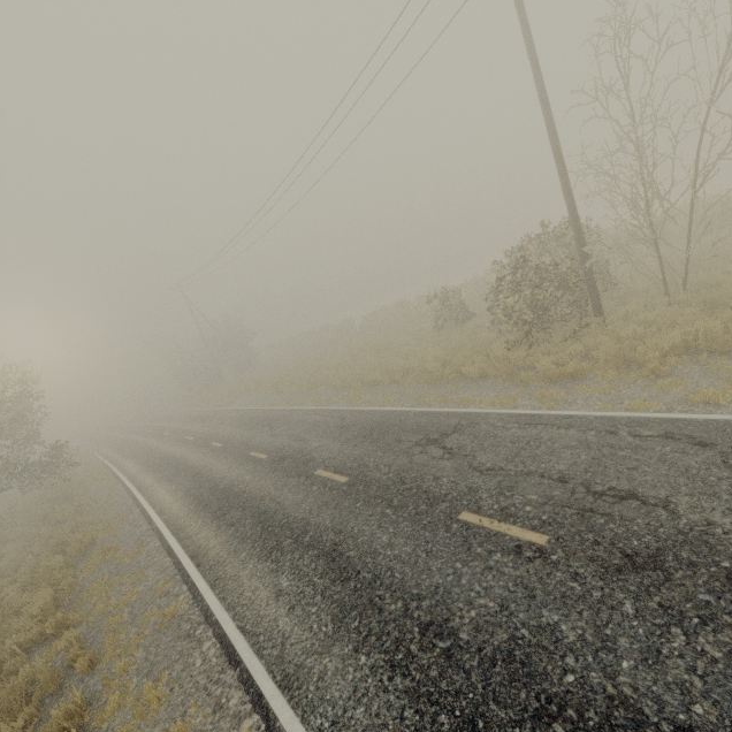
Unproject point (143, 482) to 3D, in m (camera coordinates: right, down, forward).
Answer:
(-10.30, 5.41, 17.01)

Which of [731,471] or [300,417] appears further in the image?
[300,417]

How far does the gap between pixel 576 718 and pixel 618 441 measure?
14.7ft

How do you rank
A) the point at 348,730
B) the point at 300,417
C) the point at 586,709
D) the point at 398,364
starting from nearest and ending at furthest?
the point at 586,709 → the point at 348,730 → the point at 300,417 → the point at 398,364

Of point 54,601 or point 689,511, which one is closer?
point 689,511

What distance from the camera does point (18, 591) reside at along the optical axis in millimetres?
11543

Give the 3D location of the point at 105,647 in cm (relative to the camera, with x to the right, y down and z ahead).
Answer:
(-525, 566, 740)

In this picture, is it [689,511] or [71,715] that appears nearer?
[689,511]

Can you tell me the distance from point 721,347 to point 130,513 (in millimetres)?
19065

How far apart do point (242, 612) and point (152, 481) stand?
489 inches

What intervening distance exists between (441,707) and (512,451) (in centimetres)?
459

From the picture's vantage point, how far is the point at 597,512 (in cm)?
527

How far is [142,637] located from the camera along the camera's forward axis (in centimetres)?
732

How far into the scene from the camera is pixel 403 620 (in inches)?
197

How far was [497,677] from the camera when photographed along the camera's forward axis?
3.93m

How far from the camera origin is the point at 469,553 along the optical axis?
18.2ft

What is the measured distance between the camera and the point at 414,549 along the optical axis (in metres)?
6.08

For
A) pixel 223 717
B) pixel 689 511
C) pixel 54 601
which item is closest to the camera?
pixel 689 511

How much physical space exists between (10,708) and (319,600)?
236 inches

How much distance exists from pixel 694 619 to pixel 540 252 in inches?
500

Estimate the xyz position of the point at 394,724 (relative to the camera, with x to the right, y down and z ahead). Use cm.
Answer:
(30, 386, 396)
